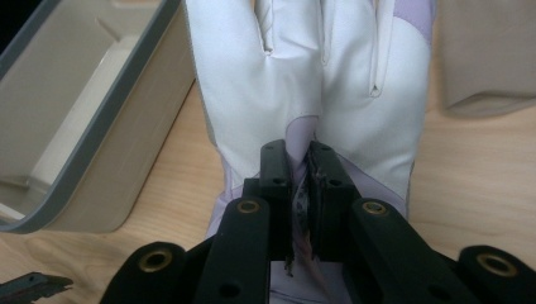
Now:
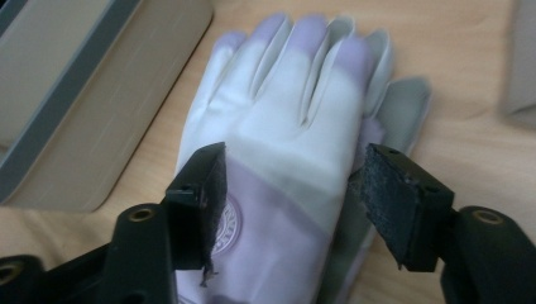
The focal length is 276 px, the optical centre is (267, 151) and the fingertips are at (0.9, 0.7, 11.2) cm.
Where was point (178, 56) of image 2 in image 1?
[184, 84]
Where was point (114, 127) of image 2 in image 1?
[136, 149]
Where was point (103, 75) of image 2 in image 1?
[131, 104]
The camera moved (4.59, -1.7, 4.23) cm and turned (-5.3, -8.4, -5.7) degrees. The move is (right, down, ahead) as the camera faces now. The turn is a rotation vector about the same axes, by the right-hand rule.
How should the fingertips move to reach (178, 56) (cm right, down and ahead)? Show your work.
In image 1: (184, 84)
Lens distortion: small
Without the rotation = (184, 84) rotated by (5.3, 8.4, 5.7) degrees = (233, 53)
Shift in x = 233 − 178 = 55 px
Pixels from centre = 233 − 267 = -34 px
Depth = (focal length × move right − pixels from centre × move ahead) ÷ shift = (276 × 4.59 − (-34) × 4.23) ÷ 55 = (1266.84 − (-143.82)) ÷ 55 = 1410.66 ÷ 55 = 25.6 cm
Right of the camera = (x − centre x) × depth ÷ focal length = (178 − 267) × 25.6 ÷ 276 = -8.3 cm
Down from the camera = (y − centre y) × depth ÷ focal length = (56 − 151) × 25.6 ÷ 276 = -8.8 cm
From the fingertips = (right, down, depth) − fingertips = (-8.3, -8.8, 25.6) − (0.9, 0.7, 11.2) = (-9.2, -9.5, 14.4) cm
If I closed now, would that point be between the fingertips? no
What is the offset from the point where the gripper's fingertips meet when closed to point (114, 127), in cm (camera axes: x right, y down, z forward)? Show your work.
In image 1: (136, 149)
Lens distortion: small
Without the rotation = (136, 149) rotated by (5.3, 8.4, 5.7) degrees = (184, 114)
Shift in x = 184 − 114 = 70 px
Pixels from centre = 184 − 267 = -83 px
Depth = (focal length × move right − pixels from centre × move ahead) ÷ shift = (276 × 4.59 − (-83) × 4.23) ÷ 70 = (1266.84 − (-351.09)) ÷ 70 = 1617.93 ÷ 70 = 23.1 cm
Right of the camera = (x − centre x) × depth ÷ focal length = (114 − 267) × 23.1 ÷ 276 = -12.8 cm
Down from the camera = (y − centre y) × depth ÷ focal length = (127 − 151) × 23.1 ÷ 276 = -2.0 cm
From the fingertips = (right, down, depth) − fingertips = (-12.8, -2.0, 23.1) − (0.9, 0.7, 11.2) = (-13.7, -2.7, 11.9) cm
If I closed now, would that point be between the fingertips? no
